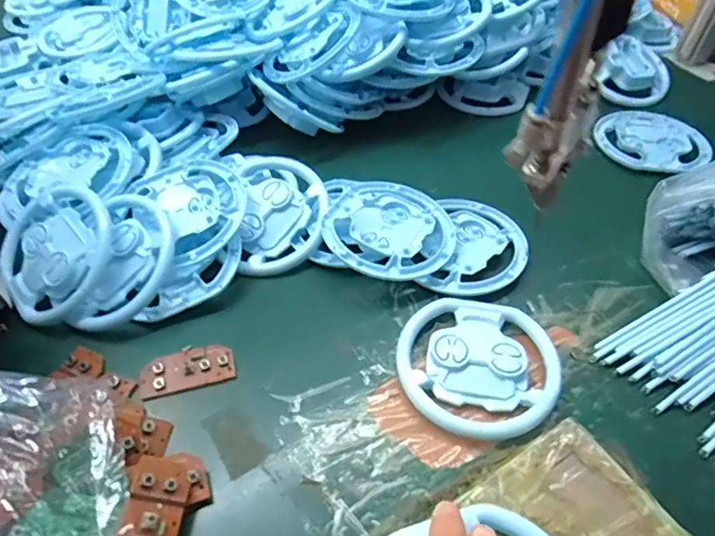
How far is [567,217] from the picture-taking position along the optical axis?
63.7cm

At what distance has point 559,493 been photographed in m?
0.275

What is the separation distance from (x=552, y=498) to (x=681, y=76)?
0.587 m

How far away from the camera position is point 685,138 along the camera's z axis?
0.518 metres

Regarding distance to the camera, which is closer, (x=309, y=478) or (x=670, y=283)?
(x=309, y=478)

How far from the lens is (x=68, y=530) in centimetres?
25.4

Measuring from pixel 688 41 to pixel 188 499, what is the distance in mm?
688

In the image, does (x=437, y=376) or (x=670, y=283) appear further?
(x=670, y=283)

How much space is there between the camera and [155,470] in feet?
0.925

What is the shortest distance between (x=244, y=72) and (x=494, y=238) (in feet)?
0.911

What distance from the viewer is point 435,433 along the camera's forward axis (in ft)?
1.061

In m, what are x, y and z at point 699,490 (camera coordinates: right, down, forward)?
(0.197, 0.128, 0.300)

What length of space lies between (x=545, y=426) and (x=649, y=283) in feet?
0.529

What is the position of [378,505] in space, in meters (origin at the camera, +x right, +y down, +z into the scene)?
(0.012, 0.133, 0.292)

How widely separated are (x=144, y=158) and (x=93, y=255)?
5.06 inches

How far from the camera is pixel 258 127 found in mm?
540

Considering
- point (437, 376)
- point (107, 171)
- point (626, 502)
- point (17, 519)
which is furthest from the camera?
point (107, 171)

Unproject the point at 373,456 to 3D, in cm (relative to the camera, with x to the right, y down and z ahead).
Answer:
(1.0, 11.2, 31.1)

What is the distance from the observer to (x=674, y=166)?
0.486 m

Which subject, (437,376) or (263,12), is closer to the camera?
(437,376)

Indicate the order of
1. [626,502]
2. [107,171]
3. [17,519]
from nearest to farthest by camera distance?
[17,519] < [626,502] < [107,171]

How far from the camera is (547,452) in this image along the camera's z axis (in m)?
0.291

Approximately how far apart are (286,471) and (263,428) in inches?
1.24
